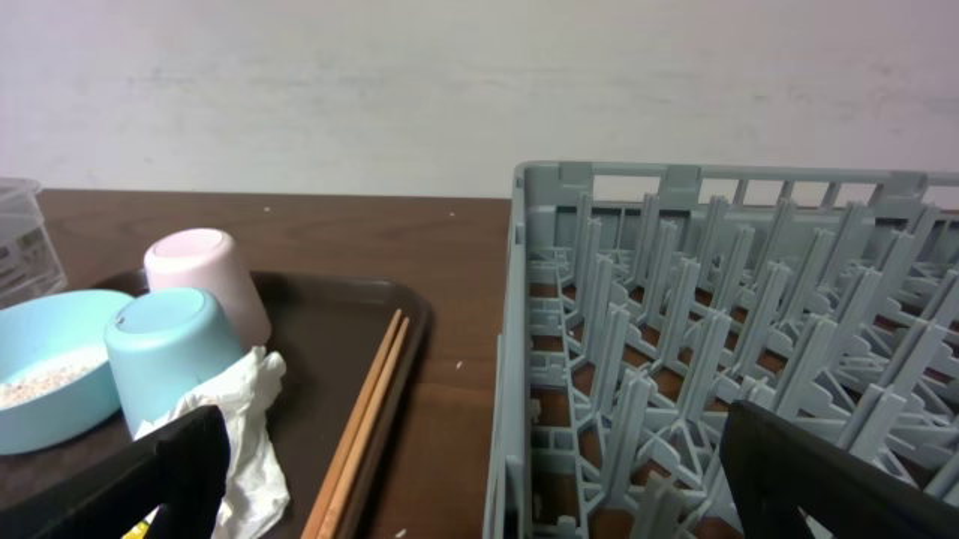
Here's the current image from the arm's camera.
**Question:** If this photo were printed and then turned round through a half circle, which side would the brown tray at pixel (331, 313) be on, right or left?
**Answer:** right

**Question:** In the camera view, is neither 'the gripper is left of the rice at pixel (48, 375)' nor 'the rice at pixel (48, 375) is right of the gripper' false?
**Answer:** no

